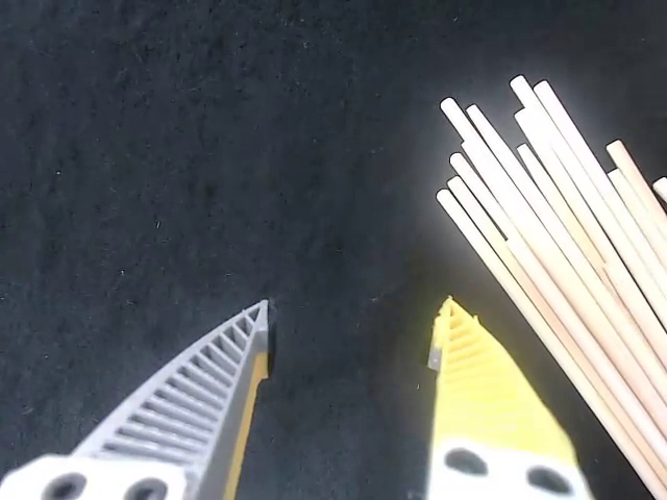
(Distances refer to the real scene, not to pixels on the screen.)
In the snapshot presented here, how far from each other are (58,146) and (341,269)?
153 millimetres

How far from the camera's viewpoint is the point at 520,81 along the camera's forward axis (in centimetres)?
20.2

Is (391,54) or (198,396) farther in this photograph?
(391,54)

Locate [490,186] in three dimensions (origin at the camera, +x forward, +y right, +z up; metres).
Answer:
(0.200, 0.071, 0.024)

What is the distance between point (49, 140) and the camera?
23.6 cm

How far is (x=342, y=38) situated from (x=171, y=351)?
0.536ft

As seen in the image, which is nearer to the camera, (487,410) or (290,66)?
(487,410)

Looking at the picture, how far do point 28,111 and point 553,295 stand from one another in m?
0.260

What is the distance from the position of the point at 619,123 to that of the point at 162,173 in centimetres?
20.1

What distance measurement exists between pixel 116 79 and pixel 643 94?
236 millimetres

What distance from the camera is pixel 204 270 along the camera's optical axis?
0.218 metres

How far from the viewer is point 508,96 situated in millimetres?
203

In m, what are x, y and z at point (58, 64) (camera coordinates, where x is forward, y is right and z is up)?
(0.238, -0.131, 0.090)

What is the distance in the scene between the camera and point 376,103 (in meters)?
0.212

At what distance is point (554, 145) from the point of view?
0.197 meters

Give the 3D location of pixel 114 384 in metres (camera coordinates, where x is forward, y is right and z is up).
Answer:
(0.222, -0.097, -0.066)

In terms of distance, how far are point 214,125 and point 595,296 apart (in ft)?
0.592

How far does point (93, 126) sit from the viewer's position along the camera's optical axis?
0.233m

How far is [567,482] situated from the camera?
0.073 m

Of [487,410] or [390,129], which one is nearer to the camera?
[487,410]

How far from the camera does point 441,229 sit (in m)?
0.203
